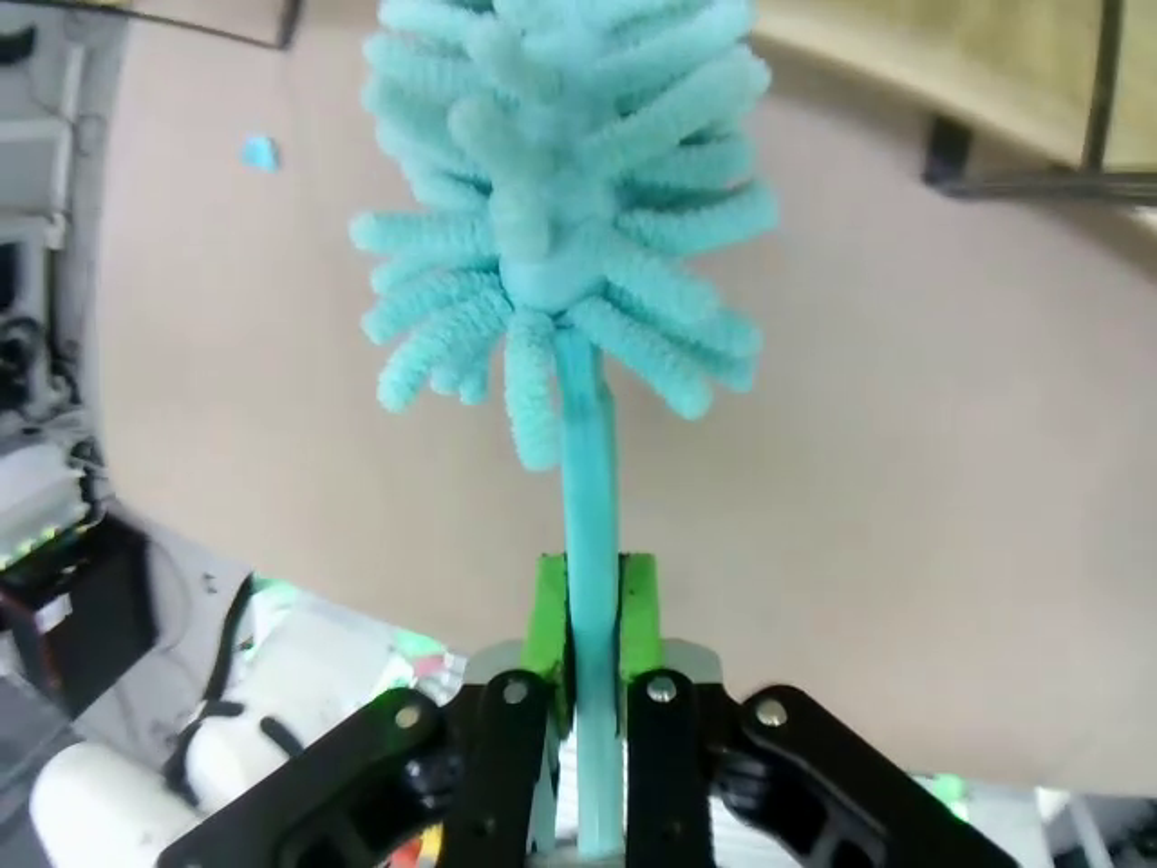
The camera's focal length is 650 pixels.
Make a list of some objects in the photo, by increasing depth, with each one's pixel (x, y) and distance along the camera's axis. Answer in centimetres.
- black metal frame: [481, 765]; 8.7 cm
- small blue object: [259, 152]; 36.6 cm
- black box: [78, 613]; 147.4 cm

